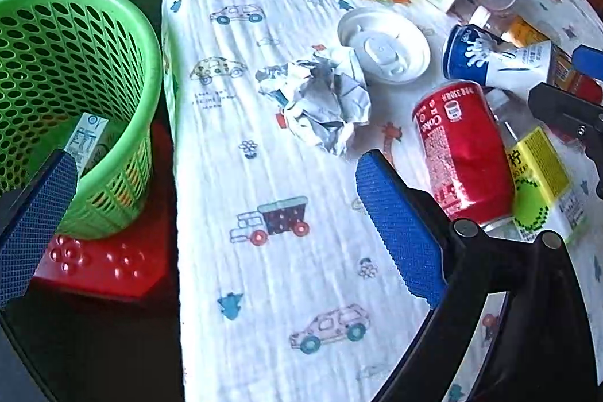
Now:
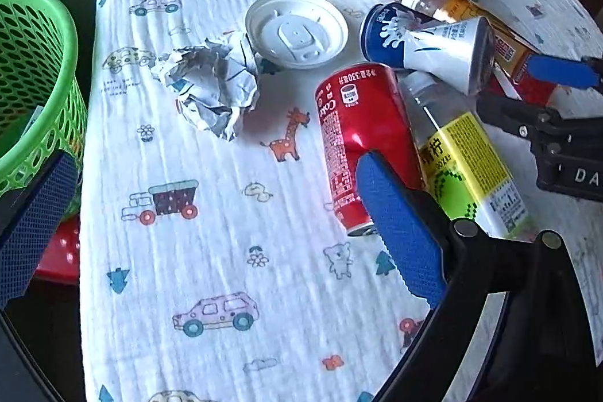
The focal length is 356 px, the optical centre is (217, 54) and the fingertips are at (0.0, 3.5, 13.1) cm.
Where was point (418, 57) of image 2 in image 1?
[501, 76]
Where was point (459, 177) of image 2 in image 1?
[534, 184]
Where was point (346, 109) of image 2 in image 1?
[451, 125]
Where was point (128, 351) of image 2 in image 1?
[243, 378]
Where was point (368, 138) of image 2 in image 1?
[472, 151]
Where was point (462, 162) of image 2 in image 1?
[537, 171]
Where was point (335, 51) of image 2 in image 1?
[420, 68]
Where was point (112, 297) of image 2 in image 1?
[225, 324]
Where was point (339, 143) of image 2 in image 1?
[447, 156]
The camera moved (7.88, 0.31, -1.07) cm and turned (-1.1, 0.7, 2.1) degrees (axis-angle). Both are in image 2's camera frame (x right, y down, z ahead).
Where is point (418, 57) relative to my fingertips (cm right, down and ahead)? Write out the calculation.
Same point in image 1: (501, 76)
Lens distortion: too large to triangulate
Depth ≈ 23.6 cm
Right of the camera ≈ 15.1 cm
Down from the camera ≈ 0.2 cm
From the fingertips = (right, down, depth) - fingertips = (15.1, 0.2, 23.6) - (0.0, 3.5, 13.1) = (15.1, -3.3, 10.5) cm
Is that point where the fingertips would close? no
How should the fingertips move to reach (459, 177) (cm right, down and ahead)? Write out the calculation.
Same point in image 1: (534, 184)
Lens distortion: too large to triangulate
Depth ≈ 19.0 cm
Right of the camera ≈ 16.5 cm
Down from the camera ≈ 8.4 cm
From the fingertips = (right, down, depth) - fingertips = (16.5, 8.4, 19.0) - (0.0, 3.5, 13.1) = (16.5, 4.9, 5.9) cm
Is that point where the fingertips would close? no
